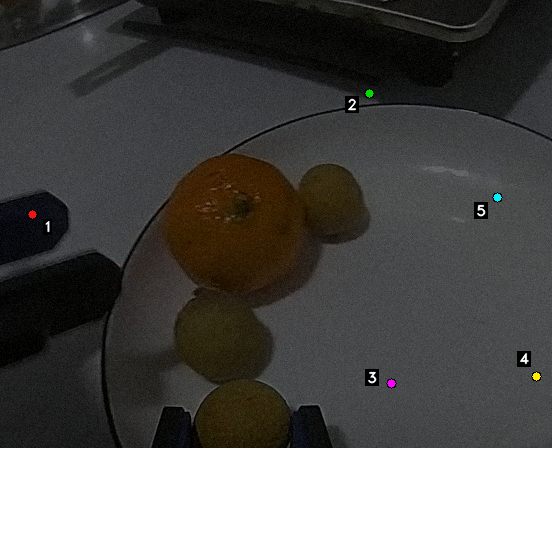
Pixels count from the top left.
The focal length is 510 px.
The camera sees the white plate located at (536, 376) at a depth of 13cm.
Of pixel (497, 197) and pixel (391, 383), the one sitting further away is pixel (497, 197).
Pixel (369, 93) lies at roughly 26cm from the camera.
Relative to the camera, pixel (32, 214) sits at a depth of 13cm.
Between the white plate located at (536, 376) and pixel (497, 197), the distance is 7cm.
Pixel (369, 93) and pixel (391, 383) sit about 17cm from each other.
